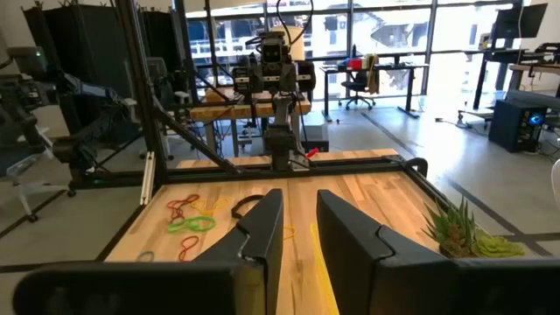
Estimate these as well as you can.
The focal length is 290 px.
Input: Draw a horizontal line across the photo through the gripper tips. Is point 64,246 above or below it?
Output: Point 64,246 appears below the gripper tips in the photo.
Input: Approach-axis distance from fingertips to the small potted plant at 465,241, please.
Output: The approach depth from the fingertips to the small potted plant at 465,241 is about 25.3 centimetres.
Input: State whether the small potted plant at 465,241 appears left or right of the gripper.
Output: From the hand's current position, the small potted plant at 465,241 is to the right.
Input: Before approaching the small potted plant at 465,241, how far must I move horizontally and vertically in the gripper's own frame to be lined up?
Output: In the gripper's own frame, pointing the fingers straight at the small potted plant at 465,241 calls for a shift of 26.8 centimetres right and 21.2 centimetres down.
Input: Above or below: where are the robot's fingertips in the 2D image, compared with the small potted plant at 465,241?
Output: The robot's fingertips appear above the small potted plant at 465,241 in the 2D image.
